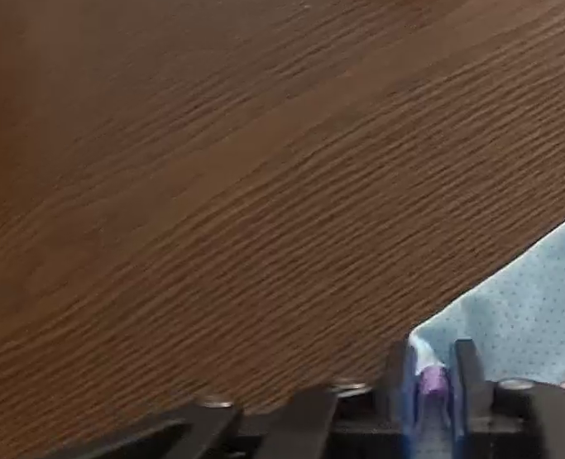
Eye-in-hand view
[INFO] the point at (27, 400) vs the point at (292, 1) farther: the point at (292, 1)
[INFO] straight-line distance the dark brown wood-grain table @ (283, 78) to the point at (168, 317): 4 inches
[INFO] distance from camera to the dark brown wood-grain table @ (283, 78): 9 inches
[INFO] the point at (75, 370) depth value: 8 inches
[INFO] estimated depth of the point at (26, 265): 9 inches
